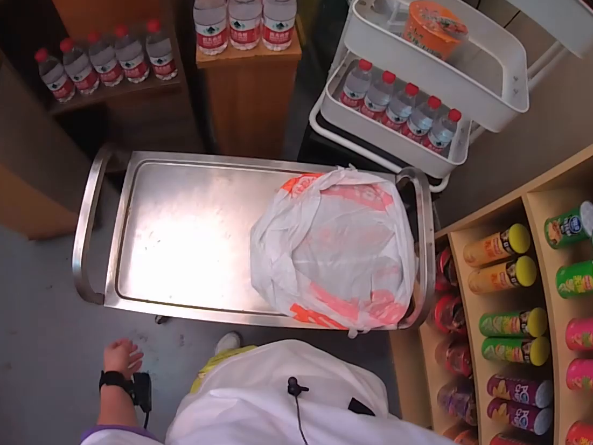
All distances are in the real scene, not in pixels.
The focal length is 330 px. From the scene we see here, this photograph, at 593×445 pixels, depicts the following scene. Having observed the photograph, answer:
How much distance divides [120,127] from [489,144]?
1437 millimetres

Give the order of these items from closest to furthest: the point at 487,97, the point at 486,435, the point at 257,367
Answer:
the point at 257,367 → the point at 487,97 → the point at 486,435

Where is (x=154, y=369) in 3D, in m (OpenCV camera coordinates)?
(-0.590, 0.606, 1.177)

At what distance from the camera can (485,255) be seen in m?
0.73

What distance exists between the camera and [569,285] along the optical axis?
457 mm

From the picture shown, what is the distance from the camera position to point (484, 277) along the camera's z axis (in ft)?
2.39

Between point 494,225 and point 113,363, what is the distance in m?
0.89

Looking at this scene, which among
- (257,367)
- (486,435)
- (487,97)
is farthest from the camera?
(486,435)

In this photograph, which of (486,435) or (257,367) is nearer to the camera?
(257,367)

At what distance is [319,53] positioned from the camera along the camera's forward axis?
2.527 ft

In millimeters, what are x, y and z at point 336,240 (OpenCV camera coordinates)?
(93, 43, 765)

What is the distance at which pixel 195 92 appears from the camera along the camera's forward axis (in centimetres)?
76.7

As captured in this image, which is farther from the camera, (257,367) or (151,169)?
(151,169)

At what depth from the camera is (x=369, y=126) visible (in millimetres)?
792

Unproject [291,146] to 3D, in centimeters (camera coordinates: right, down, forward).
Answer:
(-1.7, -23.7, 101.8)

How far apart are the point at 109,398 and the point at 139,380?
7.7cm

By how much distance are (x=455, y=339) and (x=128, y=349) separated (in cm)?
94.9

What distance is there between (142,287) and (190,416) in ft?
1.39

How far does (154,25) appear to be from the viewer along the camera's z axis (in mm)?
541

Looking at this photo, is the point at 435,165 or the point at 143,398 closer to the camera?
the point at 143,398

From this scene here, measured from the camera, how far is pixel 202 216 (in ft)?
2.46

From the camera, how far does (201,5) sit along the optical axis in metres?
0.48

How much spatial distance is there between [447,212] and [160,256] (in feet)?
4.85
